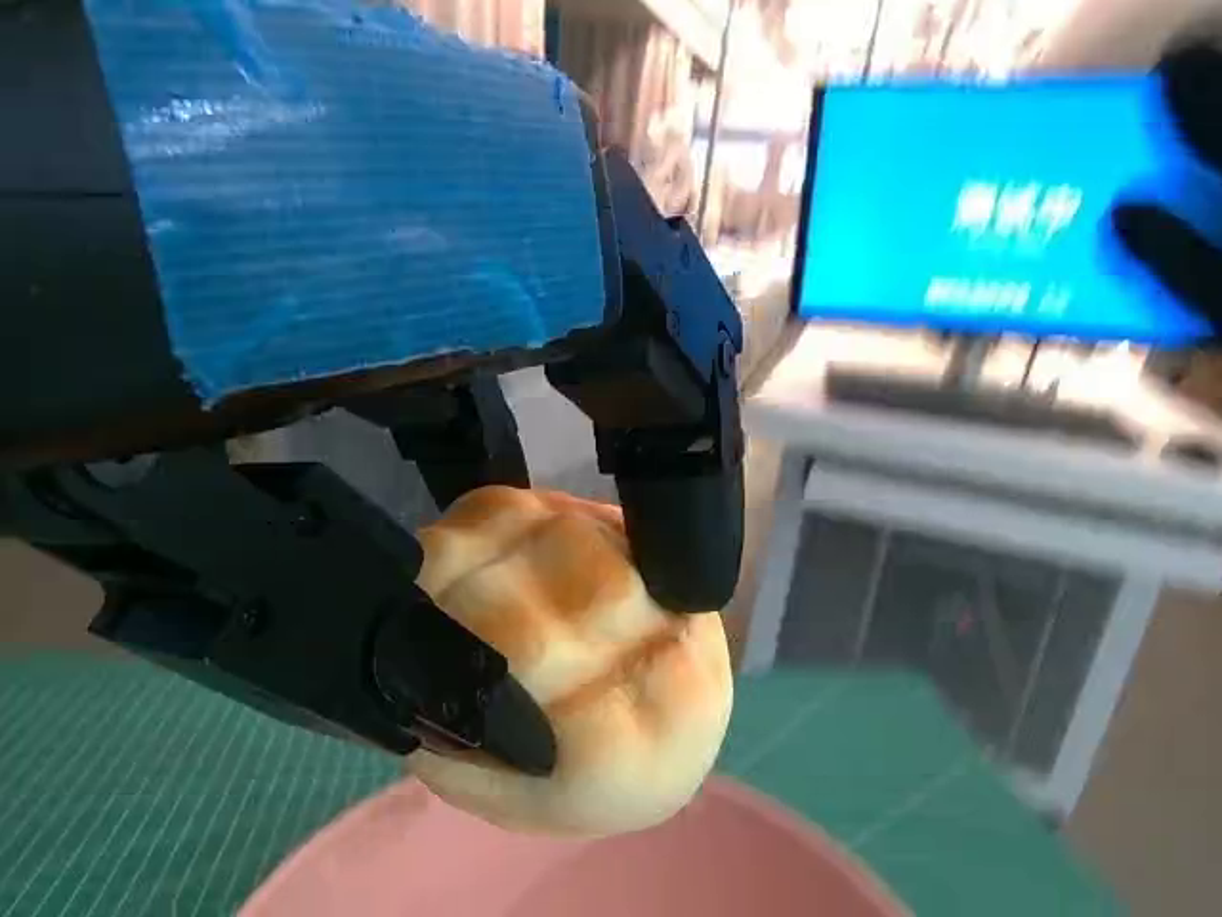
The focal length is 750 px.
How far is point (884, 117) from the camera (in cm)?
103.7
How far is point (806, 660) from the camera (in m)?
1.386
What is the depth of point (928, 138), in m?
1.021
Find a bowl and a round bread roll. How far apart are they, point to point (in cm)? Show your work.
Bowl: at (401, 854), depth ≈ 23.9 cm
Round bread roll: at (631, 679), depth ≈ 14.3 cm
Difference in the image plane ≈ 11.0 cm
Depth difference = 23.9 - 14.3 = 9.6 cm
Total distance = √(difference in the image plane² + depth difference²) = √(11.0² + 9.6²) = 14.6 cm
